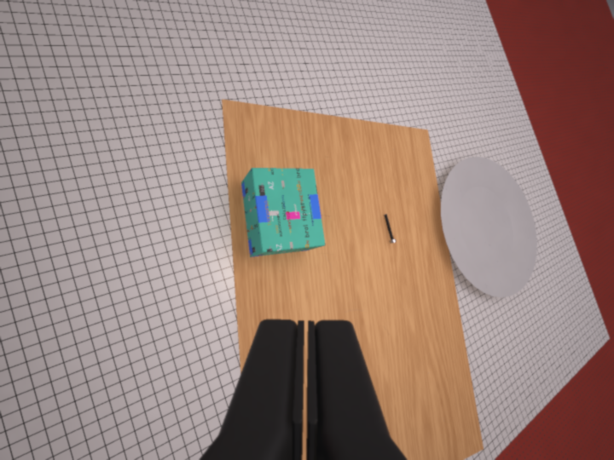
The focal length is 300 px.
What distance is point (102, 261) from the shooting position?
0.950ft

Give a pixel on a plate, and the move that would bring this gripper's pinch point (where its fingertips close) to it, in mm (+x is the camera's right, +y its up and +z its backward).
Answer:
[489, 227], offset (321, 37, -457)

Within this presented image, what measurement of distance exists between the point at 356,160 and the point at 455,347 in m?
0.32

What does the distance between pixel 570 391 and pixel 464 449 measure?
199.6 centimetres

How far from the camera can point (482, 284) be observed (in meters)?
0.48

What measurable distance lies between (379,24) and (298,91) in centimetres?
22.9

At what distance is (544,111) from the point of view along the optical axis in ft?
7.32

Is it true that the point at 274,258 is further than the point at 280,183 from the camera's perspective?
Yes

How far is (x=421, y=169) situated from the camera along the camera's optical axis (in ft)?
1.61

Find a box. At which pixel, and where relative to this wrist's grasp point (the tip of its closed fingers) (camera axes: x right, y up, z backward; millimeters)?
[281, 210], offset (-26, 52, -246)

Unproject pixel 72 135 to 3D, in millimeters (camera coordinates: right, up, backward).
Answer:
(-232, 94, -297)

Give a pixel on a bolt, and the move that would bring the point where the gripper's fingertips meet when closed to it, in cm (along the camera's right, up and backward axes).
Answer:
(390, 230), offset (12.0, 3.1, -36.0)

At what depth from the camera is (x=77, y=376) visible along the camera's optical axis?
0.875 ft

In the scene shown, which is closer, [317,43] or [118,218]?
[118,218]

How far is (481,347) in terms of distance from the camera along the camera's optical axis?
47.9cm

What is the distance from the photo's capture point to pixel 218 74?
1.227ft

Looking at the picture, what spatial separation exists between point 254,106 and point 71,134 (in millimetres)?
198

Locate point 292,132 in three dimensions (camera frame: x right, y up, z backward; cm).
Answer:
(-2.0, 13.0, -40.2)

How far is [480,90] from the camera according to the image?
0.60 meters

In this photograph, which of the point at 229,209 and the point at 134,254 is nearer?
the point at 134,254
